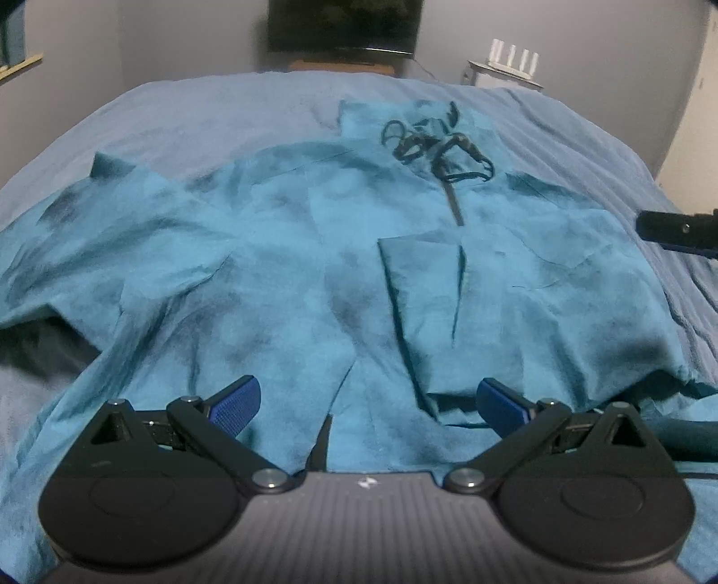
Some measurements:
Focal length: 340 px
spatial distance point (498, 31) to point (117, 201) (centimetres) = 198
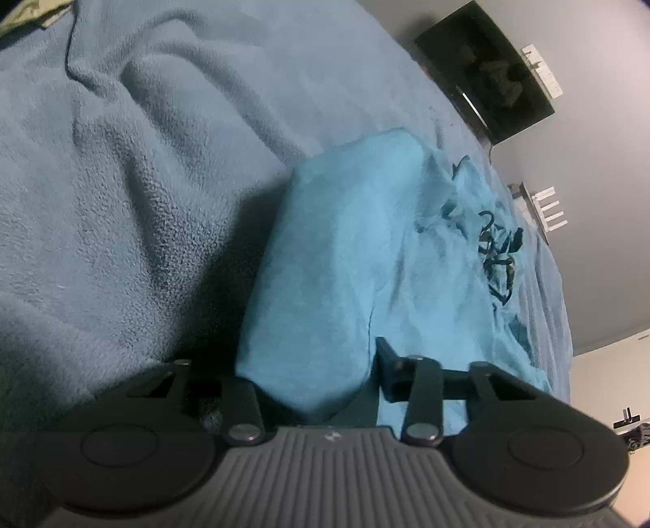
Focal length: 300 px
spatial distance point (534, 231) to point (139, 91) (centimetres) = 122
